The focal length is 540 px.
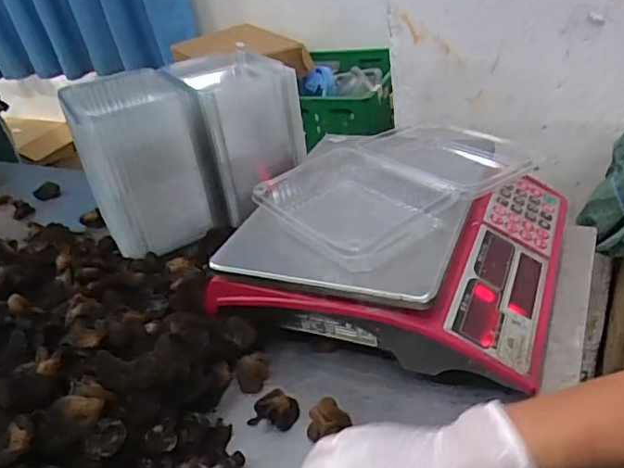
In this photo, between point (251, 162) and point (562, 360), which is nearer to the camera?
point (562, 360)

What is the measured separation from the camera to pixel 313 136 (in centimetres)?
135.7

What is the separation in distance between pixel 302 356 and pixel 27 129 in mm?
2132

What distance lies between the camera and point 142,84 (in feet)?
2.417

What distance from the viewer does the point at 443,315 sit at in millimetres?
446

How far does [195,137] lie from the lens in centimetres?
66.2

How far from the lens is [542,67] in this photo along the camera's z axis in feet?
3.315

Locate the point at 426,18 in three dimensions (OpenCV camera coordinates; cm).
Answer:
(22.9, -42.9, 106.7)

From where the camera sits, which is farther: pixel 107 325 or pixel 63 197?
pixel 63 197

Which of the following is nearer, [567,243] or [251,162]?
[567,243]

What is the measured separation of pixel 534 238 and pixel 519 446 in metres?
0.290

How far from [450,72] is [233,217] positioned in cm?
60.1

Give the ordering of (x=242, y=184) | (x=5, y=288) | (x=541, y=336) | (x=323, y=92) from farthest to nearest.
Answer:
(x=323, y=92), (x=242, y=184), (x=5, y=288), (x=541, y=336)

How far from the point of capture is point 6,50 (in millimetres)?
2082

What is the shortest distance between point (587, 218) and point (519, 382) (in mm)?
655

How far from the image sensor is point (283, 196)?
1.886ft

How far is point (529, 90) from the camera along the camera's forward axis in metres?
1.040

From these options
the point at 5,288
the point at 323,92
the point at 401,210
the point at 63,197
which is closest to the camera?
the point at 401,210

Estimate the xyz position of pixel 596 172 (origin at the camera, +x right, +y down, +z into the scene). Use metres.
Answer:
(0.583, -0.125, 1.091)

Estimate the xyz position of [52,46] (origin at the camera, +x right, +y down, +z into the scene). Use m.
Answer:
(-0.946, -0.683, 1.991)

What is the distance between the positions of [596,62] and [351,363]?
78.8 cm

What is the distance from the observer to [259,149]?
825 mm

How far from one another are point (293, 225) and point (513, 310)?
0.746 feet
